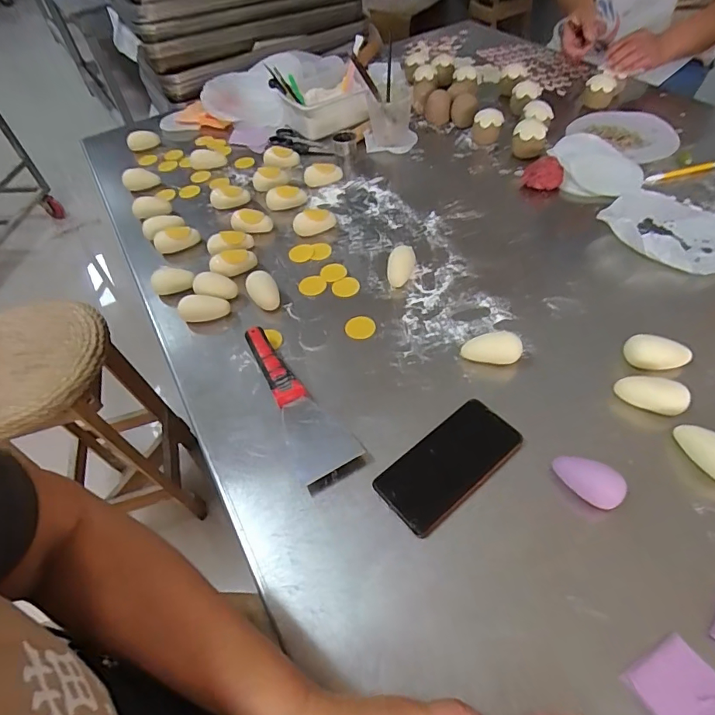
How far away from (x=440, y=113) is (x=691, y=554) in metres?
0.92

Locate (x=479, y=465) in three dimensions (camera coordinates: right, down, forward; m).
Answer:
(0.127, 0.113, 0.478)

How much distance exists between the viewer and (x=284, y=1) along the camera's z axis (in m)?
1.12

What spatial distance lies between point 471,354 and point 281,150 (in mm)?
610

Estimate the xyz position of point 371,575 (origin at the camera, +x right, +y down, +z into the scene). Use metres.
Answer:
(0.013, 0.204, 0.430)

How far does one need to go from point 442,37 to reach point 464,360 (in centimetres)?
113.9

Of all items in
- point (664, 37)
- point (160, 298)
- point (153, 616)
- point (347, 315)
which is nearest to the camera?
point (153, 616)

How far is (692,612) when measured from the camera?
388 millimetres

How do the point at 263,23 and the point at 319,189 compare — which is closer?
the point at 319,189

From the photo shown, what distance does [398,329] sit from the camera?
62.3 centimetres

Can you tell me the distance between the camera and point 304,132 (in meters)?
1.02

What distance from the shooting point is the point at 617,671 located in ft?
1.20

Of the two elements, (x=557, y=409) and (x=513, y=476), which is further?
(x=557, y=409)

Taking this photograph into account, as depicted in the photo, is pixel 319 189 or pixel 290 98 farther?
pixel 290 98

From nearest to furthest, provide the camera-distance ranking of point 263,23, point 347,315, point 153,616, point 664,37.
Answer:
1. point 153,616
2. point 347,315
3. point 664,37
4. point 263,23

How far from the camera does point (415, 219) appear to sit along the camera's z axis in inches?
30.64

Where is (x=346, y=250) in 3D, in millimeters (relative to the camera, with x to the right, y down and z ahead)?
(-18, -175, 747)

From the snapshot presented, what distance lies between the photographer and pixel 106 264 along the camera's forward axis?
8.490ft

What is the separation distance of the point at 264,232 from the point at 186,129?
543 mm

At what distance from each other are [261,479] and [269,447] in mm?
36

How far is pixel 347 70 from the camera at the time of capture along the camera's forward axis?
1.04m

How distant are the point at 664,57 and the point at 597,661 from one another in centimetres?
114.7

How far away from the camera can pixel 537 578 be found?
0.42m
